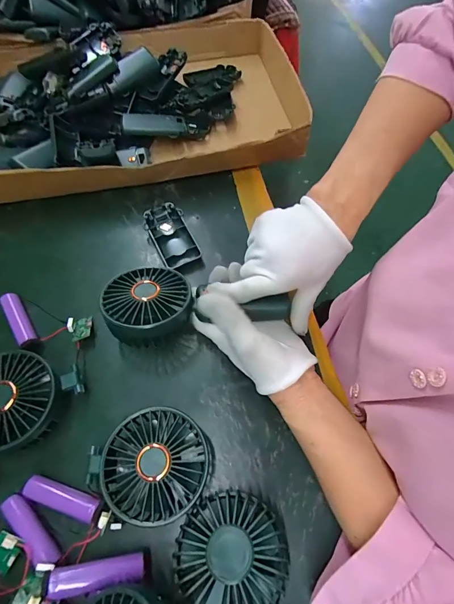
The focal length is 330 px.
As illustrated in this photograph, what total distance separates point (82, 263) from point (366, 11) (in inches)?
94.79

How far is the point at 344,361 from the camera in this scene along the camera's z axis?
36.3cm

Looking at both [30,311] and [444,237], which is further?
[30,311]

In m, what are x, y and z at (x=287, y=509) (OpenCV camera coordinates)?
(0.053, 0.181, 0.290)

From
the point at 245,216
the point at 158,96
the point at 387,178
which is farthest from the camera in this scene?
the point at 158,96

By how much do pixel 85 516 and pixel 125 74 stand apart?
1.854ft

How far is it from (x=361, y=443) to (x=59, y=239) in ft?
1.34

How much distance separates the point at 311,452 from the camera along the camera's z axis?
0.27m

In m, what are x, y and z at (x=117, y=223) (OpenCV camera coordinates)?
(-0.143, -0.103, 0.434)

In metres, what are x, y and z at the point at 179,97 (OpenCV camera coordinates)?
(-0.073, -0.313, 0.507)

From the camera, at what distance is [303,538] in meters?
0.28

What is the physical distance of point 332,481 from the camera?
25.9 cm

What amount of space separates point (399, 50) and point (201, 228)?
26.7 cm

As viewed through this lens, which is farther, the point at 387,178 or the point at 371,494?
the point at 387,178

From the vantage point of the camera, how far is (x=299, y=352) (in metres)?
0.31

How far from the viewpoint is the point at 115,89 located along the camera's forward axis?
1.613 feet

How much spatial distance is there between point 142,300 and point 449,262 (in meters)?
0.25

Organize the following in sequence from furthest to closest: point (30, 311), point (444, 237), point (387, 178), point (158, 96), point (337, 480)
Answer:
point (158, 96), point (30, 311), point (387, 178), point (337, 480), point (444, 237)

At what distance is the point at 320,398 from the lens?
11.38 inches

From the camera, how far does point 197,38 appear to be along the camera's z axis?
1.851ft

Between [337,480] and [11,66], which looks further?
[11,66]

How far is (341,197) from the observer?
0.30m

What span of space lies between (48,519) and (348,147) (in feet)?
1.39
